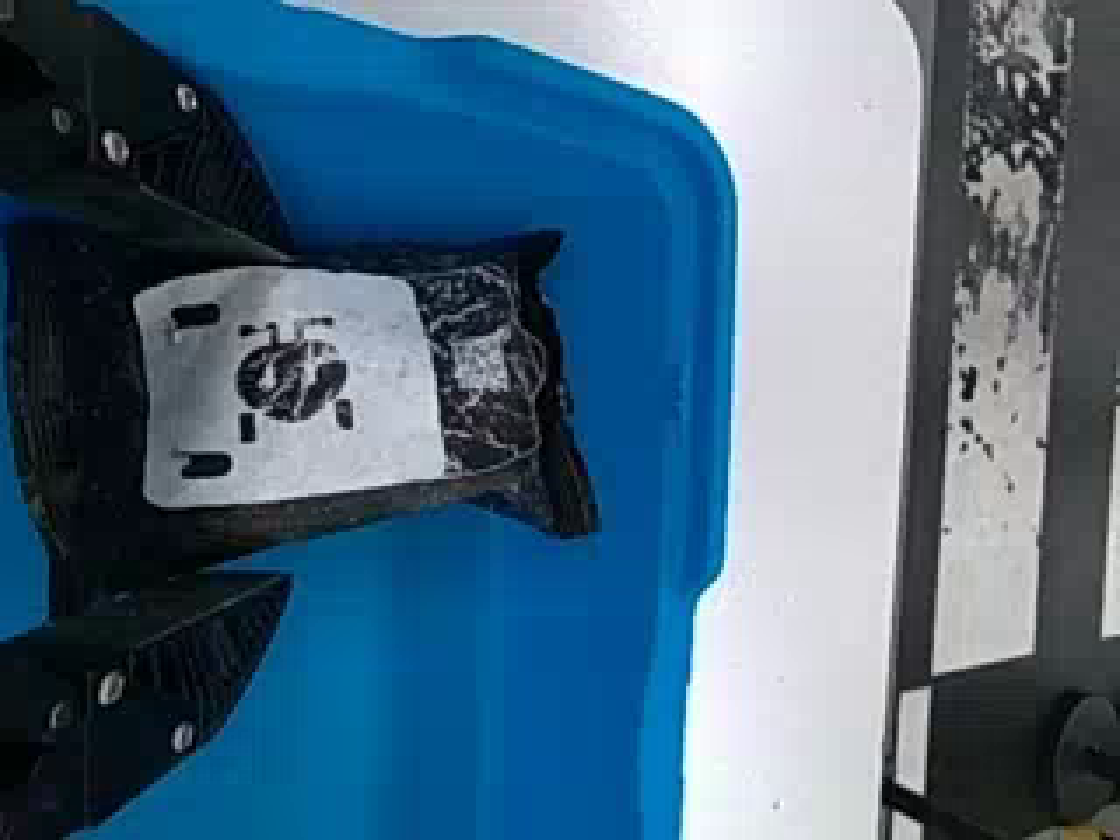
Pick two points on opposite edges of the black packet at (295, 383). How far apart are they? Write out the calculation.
True size: about 12.5 cm
Edge pixels: (15, 420), (560, 349)
Size in pixels = sqrt((560 - 15)^2 + (420 - 349)^2) = 550 px
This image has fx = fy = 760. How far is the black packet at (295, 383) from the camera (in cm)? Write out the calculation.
Depth = focal length * true size / size in pixels = 760 * 12.5 / 550 = 17.3 cm
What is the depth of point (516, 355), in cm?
19.3
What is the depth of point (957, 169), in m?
1.586
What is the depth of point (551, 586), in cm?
22.1
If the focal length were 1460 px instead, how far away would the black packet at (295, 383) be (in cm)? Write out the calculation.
Depth = focal length * true size / size in pixels = 1460 * 12.5 / 550 = 33.2 cm
